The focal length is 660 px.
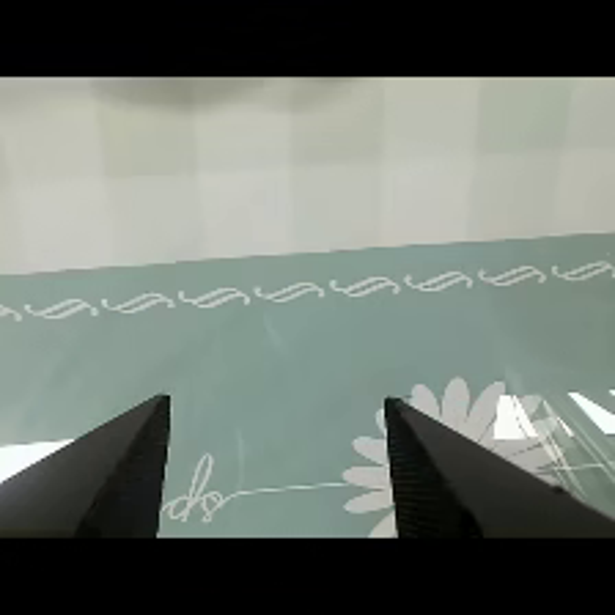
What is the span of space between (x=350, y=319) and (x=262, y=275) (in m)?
0.05

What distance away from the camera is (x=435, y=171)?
0.29 m

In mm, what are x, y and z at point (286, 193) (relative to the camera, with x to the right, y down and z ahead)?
(0, -54, 287)

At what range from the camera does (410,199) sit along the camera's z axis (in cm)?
29.2

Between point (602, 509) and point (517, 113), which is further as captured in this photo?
point (602, 509)

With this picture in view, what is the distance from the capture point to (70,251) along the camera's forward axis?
29.2cm

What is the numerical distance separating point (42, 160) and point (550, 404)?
272 mm

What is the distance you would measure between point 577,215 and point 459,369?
0.09 metres

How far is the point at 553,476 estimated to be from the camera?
0.36m

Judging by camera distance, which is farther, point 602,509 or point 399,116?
point 602,509

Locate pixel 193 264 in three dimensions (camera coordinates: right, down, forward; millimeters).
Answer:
(-42, -24, 298)

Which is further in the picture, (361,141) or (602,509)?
(602,509)

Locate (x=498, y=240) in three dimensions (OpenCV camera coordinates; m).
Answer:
(0.097, -0.036, 0.303)

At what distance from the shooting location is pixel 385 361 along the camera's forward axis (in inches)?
12.79

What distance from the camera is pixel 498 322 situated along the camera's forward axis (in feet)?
1.05

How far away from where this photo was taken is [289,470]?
347 millimetres

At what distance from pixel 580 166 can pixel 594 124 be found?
0.059 ft

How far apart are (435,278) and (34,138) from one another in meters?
0.19

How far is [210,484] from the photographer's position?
346mm

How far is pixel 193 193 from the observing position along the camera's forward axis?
285 millimetres

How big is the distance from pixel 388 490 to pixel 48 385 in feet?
0.60
